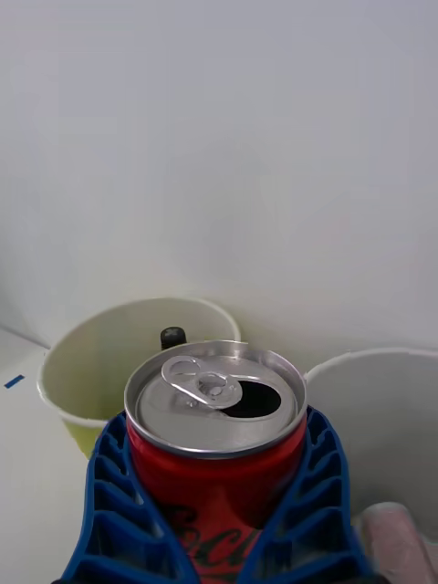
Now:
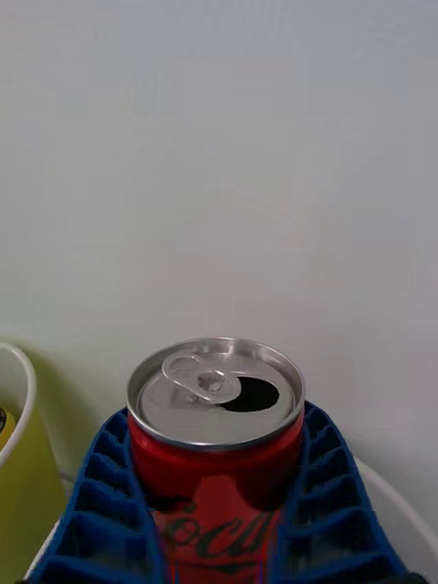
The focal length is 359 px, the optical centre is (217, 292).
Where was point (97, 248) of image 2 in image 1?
[310, 213]
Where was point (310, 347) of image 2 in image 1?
out of view
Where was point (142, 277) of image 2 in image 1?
[342, 232]
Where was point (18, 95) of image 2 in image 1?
[279, 115]
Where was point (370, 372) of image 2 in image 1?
out of view
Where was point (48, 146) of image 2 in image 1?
[291, 146]
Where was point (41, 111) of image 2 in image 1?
[293, 124]
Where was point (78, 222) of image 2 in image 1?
[300, 195]
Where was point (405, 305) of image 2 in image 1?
out of view
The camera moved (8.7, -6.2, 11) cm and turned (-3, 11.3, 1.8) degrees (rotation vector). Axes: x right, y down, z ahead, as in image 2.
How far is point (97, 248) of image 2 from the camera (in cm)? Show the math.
Same point in image 1: (310, 213)
Lens distortion: small
With the camera's turn undone = (310, 213) rotated by (3, -11.3, -1.8) degrees = (235, 194)
Parallax in x = 235 - 97 = 138 px
Pixels from centre = 235 - 217 = 18 px
Depth = (focal length · move right - pixels from centre · move ahead) / parallax = (359 · 8.7 - 18 · 11) / 138 = (3123.3 - 198) / 138 = 2925.3 / 138 = 21.2 cm
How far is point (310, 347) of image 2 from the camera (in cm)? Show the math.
Same point in image 1: out of view, so can't triangulate
Depth by eye ≈ 19.4 cm
